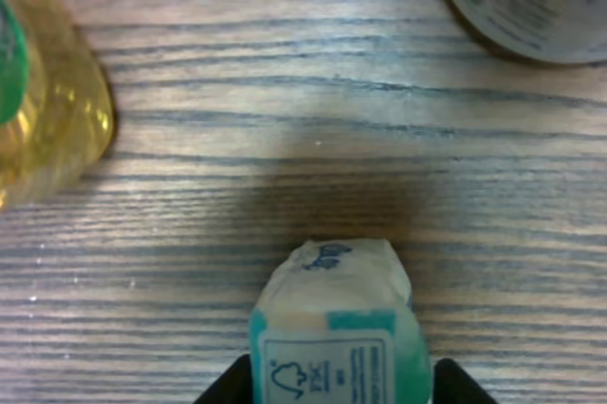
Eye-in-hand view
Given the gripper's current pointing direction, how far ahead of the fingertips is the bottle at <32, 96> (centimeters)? 1.0
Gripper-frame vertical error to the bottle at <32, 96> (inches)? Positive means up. 2.4
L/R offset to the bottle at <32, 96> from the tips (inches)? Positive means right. -2.5
